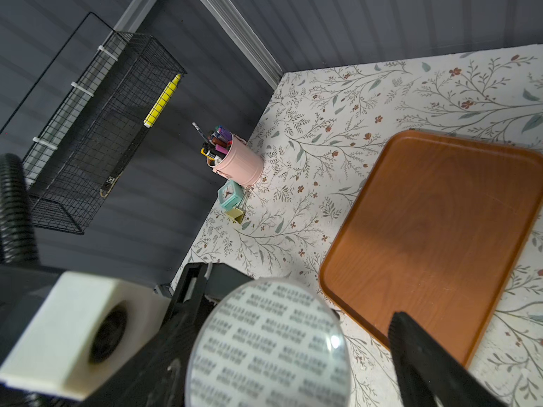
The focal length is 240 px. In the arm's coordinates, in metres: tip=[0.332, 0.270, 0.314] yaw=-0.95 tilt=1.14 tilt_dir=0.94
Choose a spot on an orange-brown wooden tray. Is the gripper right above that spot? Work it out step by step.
Orange-brown wooden tray: pixel (426, 249)
Going straight down, the gripper lands at: (295, 326)
Offset right in the image ≈ 0.033 m
Offset up in the image ≈ 0.113 m
Image right, in the arm's axes = (cos(yaw), sin(yaw)) = (cos(-0.95), sin(-0.95)) = (0.582, -0.813)
Image up, in the arm's axes = (-sin(yaw), cos(yaw)) = (0.813, 0.582)
Move = offset right × image right + offset up × image up = 0.033 × (0.582, -0.813) + 0.113 × (0.813, 0.582) = (0.111, 0.039) m
New position = tip + move = (0.332, 0.270) + (0.111, 0.039) = (0.443, 0.309) m
Distance to move = √(0.111² + 0.039²) = 0.118 m
Lined up (within 0.02 m)? 0.118 ≥ 0.02, so no
